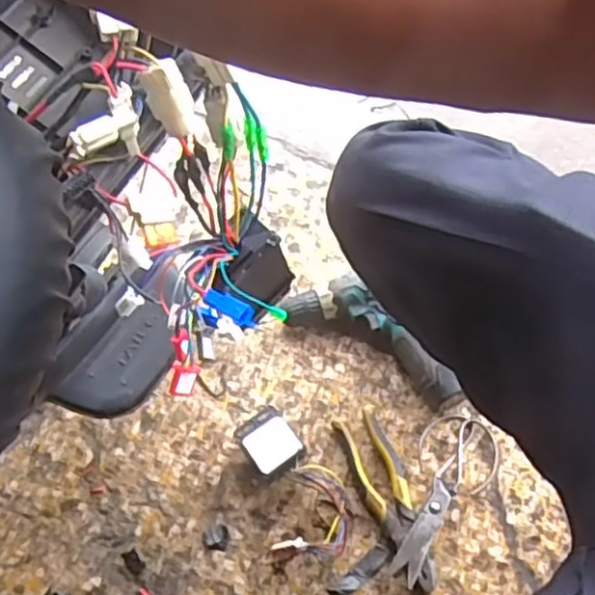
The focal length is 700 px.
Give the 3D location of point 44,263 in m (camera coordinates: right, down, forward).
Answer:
(-0.080, -0.011, 0.224)

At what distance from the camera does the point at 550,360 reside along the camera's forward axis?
45.9 centimetres

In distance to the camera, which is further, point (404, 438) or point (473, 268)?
point (404, 438)

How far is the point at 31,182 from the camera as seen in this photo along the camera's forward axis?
0.22 meters

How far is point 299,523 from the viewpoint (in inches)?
29.88

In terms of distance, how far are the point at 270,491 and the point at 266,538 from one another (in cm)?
4.8

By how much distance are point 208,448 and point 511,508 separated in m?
0.33

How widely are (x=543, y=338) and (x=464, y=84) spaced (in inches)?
10.79

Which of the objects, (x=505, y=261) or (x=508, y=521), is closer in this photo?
(x=505, y=261)

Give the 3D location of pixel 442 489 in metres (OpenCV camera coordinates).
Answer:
(0.153, 0.202, 0.755)

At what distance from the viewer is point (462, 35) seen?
0.691ft

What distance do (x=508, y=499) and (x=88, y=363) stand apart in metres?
0.46

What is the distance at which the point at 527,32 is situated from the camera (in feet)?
0.70

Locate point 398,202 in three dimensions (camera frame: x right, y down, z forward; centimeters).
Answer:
(7.6, -7.2, 52.7)

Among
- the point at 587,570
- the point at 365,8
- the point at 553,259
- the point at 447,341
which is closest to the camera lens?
the point at 365,8

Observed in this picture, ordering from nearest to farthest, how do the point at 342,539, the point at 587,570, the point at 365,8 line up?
the point at 365,8, the point at 587,570, the point at 342,539

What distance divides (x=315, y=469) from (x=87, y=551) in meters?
0.25

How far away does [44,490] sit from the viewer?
78.9 cm

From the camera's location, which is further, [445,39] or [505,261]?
[505,261]

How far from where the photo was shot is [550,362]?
459mm

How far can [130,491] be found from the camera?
2.575 ft

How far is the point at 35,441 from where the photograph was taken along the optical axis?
822 mm

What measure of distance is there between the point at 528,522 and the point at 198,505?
350 mm
